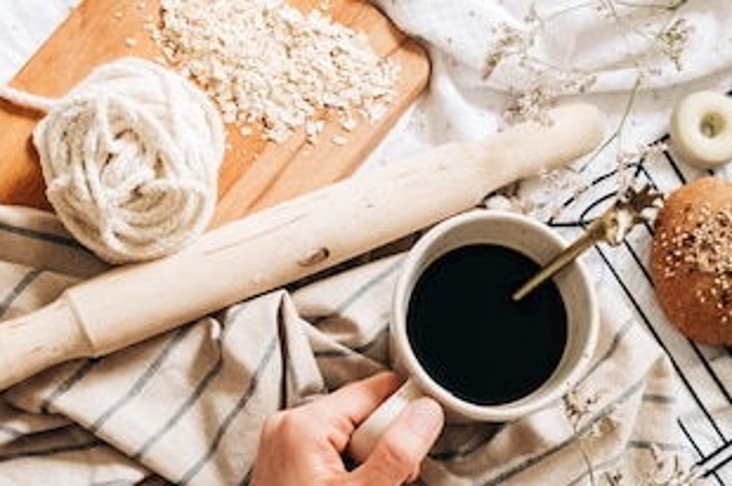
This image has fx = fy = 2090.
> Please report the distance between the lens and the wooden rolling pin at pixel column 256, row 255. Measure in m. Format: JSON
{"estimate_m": 0.961}
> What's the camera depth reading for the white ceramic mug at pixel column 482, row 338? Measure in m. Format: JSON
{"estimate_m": 0.943}
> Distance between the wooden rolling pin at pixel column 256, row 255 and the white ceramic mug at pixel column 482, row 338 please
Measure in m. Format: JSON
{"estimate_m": 0.113}
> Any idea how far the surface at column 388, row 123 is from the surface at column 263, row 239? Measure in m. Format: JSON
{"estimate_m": 0.108}
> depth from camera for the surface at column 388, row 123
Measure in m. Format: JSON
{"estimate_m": 1.029}
